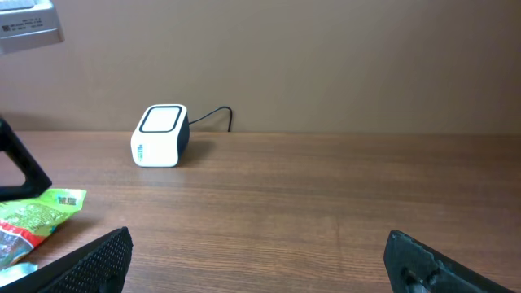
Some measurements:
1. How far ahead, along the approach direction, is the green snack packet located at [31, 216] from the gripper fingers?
7.5 in
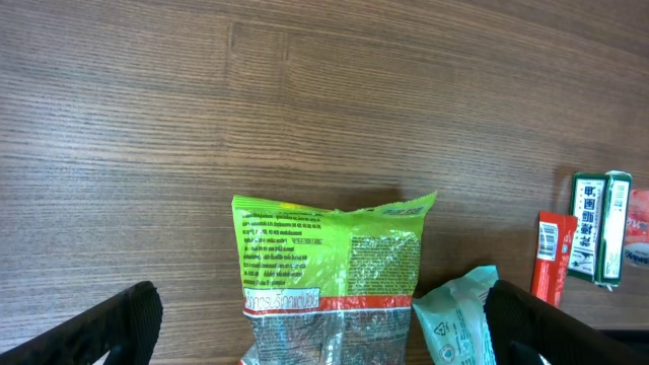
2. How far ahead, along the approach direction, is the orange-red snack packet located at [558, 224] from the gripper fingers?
6.9 in
